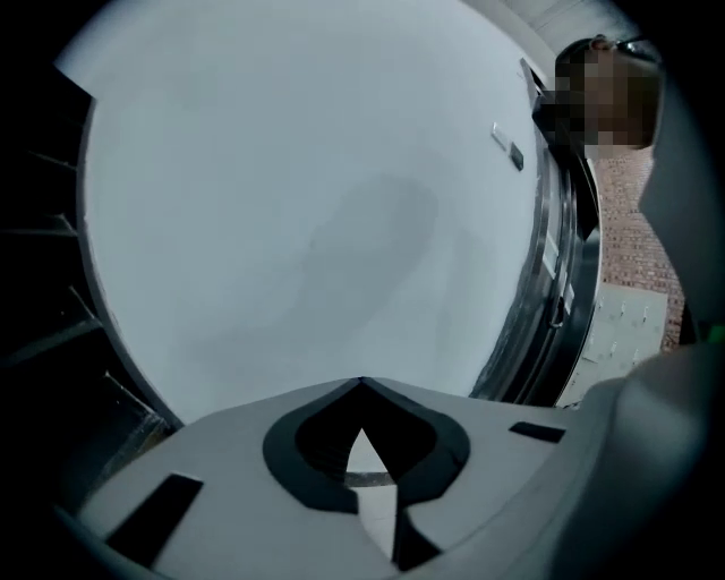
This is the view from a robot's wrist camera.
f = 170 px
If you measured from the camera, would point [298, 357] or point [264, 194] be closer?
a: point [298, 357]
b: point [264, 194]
b

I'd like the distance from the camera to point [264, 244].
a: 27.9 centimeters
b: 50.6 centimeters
a

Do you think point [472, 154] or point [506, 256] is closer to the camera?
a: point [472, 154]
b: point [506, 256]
a

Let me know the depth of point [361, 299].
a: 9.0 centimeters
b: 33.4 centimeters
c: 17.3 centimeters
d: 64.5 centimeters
b

